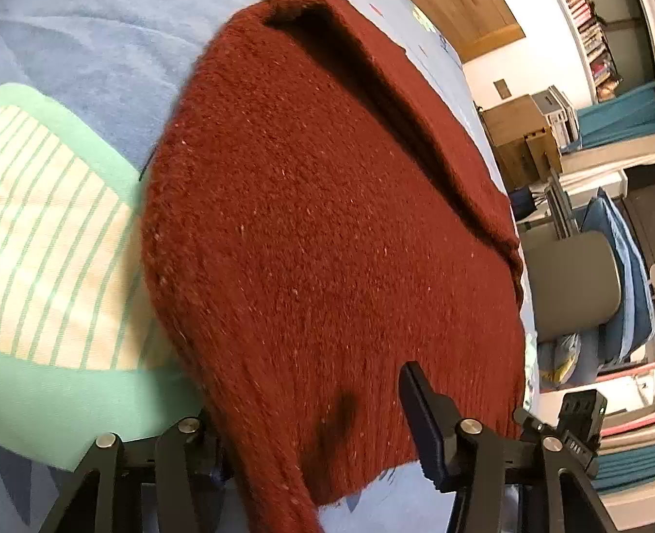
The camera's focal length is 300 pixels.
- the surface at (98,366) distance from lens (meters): 0.10
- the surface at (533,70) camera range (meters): 1.32
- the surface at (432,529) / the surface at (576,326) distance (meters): 1.08
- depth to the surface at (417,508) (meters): 0.22
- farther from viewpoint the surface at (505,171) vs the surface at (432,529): surface at (505,171)
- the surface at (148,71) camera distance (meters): 0.14
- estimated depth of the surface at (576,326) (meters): 0.86
